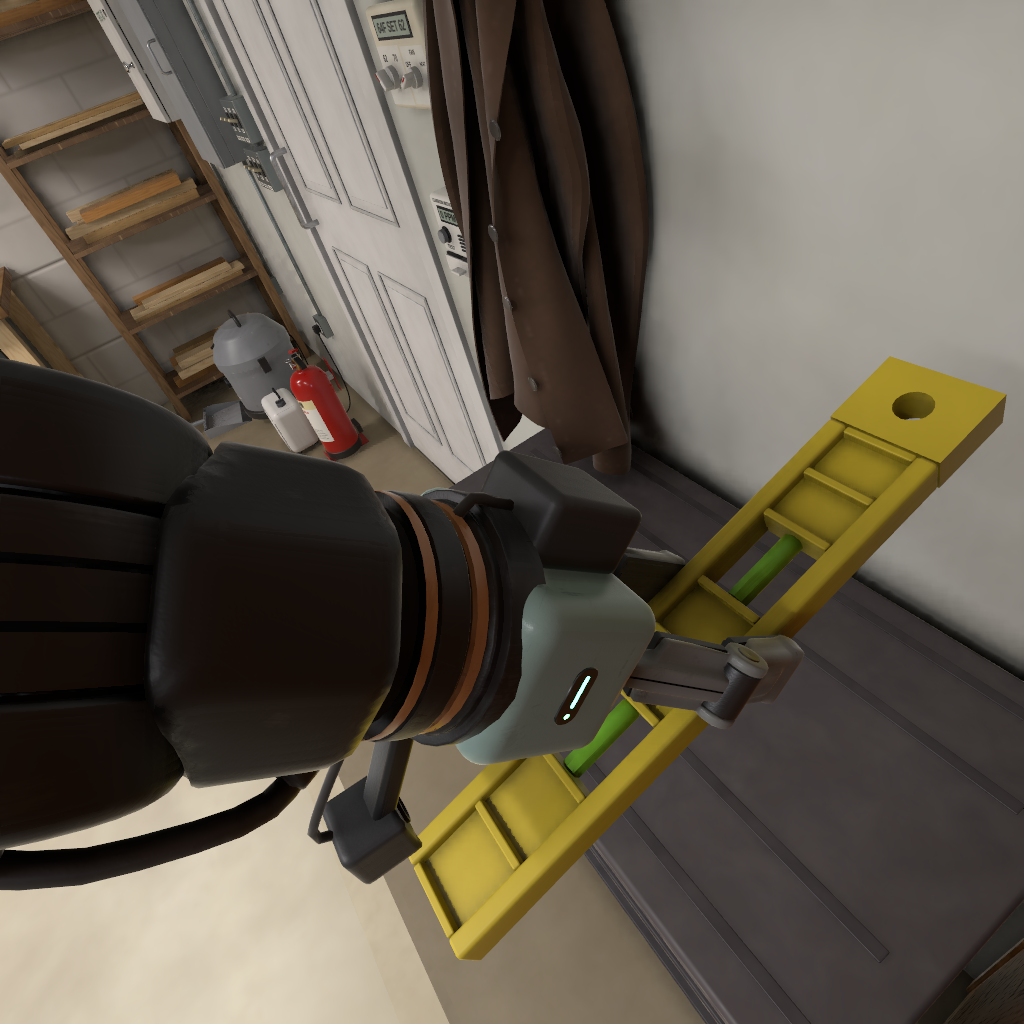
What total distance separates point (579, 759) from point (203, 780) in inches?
6.94

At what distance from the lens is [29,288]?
2.918 meters

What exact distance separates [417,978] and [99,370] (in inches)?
125.92

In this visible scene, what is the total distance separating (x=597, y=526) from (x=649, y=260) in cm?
66.0

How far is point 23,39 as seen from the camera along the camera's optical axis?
2.534m

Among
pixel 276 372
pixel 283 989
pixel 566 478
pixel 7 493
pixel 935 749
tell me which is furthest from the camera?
pixel 276 372

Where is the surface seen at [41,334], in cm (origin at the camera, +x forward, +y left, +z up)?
(295.1, 218.9, 82.6)

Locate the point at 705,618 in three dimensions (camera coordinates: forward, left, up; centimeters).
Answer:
(27.1, -8.3, -4.5)

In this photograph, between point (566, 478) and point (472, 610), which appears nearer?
point (472, 610)

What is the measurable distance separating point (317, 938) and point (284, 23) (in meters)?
1.898

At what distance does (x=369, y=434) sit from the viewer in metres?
2.715

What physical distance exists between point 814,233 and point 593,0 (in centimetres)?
28.9

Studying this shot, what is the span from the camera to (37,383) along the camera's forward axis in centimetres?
9.5

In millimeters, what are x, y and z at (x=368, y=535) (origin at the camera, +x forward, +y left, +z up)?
(129, 29, -5)

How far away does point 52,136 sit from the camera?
8.198ft

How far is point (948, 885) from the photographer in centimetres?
49.7

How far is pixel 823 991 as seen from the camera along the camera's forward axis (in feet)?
1.547

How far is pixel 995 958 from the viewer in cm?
95.6

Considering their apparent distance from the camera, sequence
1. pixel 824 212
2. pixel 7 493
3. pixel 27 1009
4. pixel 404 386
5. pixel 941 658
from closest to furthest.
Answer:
pixel 7 493
pixel 824 212
pixel 941 658
pixel 27 1009
pixel 404 386

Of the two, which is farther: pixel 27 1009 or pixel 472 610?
pixel 27 1009

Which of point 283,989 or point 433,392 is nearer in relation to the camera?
point 283,989

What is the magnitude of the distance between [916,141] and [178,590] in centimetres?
54.7

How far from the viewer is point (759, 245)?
600 millimetres
